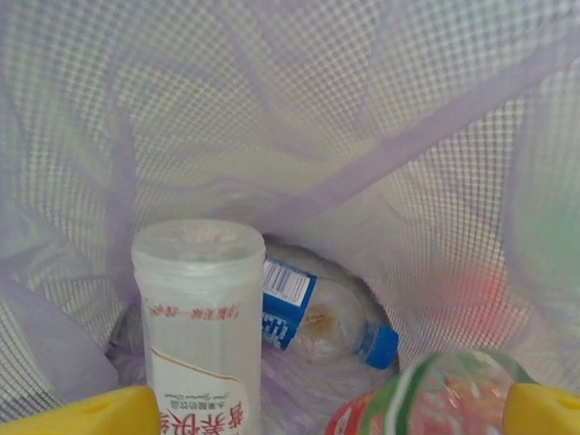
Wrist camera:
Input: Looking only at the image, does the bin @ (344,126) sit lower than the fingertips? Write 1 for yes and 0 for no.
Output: 0
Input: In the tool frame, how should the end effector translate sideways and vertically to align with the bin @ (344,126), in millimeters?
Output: right 6 millimeters, up 48 millimeters
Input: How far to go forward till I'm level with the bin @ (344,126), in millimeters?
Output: 84 millimeters
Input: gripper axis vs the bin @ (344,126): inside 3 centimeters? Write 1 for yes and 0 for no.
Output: 0
